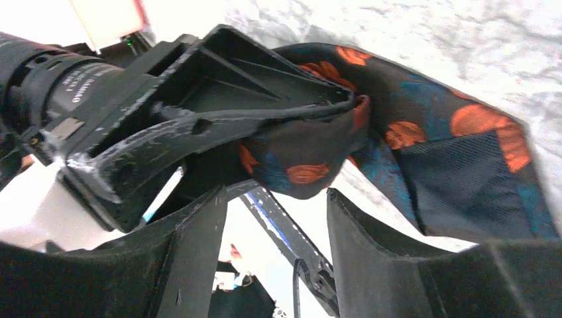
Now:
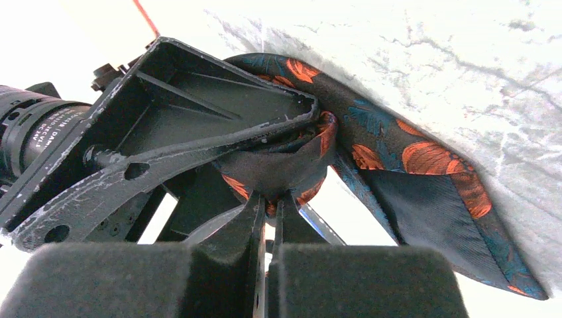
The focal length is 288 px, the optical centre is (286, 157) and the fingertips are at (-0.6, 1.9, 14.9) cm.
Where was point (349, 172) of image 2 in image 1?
[375, 156]
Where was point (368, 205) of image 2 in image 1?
[390, 187]
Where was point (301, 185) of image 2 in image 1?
[332, 158]
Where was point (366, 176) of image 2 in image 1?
[398, 155]
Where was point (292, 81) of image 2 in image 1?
[339, 65]
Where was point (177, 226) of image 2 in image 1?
[187, 192]
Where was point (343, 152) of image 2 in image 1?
[376, 134]
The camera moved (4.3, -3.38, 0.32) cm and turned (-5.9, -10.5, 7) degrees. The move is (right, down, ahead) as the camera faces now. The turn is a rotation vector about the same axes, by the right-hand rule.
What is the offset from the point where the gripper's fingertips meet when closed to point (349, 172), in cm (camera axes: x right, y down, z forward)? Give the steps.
Same point in image 1: (375, 156)
Lens distortion: small
With the camera's turn undone = (375, 156) rotated by (5.9, 10.5, -7) degrees = (435, 110)
Parallax in x = 435 - 349 = 86 px
Pixels from centre = 435 - 286 = 149 px
Depth = (focal length * move right - pixels from centre * move ahead) / parallax = (288 * 4.3 - 149 * 0.32) / 86 = (1238.4 - 47.68) / 86 = 1190.72 / 86 = 13.8 cm
Right of the camera = (x - centre x) * depth / focal length = (349 - 286) * 13.8 / 288 = 3.0 cm
Down from the camera = (y - centre y) * depth / focal length = (172 - 157) * 13.8 / 288 = 0.7 cm
From the fingertips = (right, down, depth) - fingertips = (3.0, 0.7, 13.8) - (-0.6, 1.9, 14.9) = (3.6, -1.2, -1.1) cm
Would the fingertips close on that exact spot? maybe
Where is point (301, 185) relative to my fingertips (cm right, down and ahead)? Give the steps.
Same point in image 1: (332, 158)
Lens distortion: small
With the camera's turn undone = (332, 158) rotated by (5.9, 10.5, -7) degrees = (387, 118)
Parallax in x = 387 - 301 = 86 px
Pixels from centre = 387 - 286 = 101 px
Depth = (focal length * move right - pixels from centre * move ahead) / parallax = (288 * 4.3 - 101 * 0.32) / 86 = (1238.4 - 32.32) / 86 = 1206.08 / 86 = 14.0 cm
Right of the camera = (x - centre x) * depth / focal length = (301 - 286) * 14.0 / 288 = 0.7 cm
Down from the camera = (y - centre y) * depth / focal length = (185 - 157) * 14.0 / 288 = 1.4 cm
From the fingertips = (right, down, depth) - fingertips = (0.7, 1.4, 14.0) - (-0.6, 1.9, 14.9) = (1.3, -0.5, -0.9) cm
Would the fingertips close on that exact spot? yes
